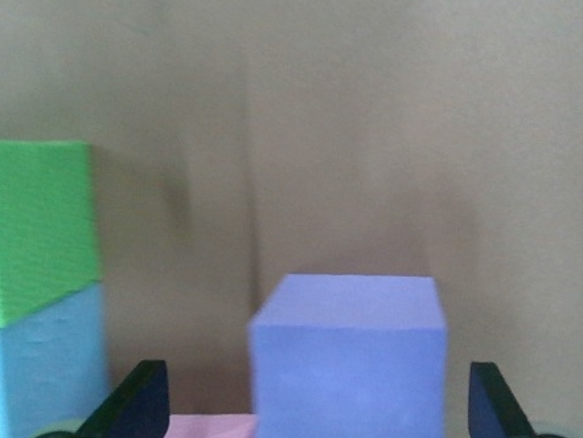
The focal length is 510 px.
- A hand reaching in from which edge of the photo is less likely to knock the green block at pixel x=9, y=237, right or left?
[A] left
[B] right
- B
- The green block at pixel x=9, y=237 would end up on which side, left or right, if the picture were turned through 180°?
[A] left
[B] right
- B
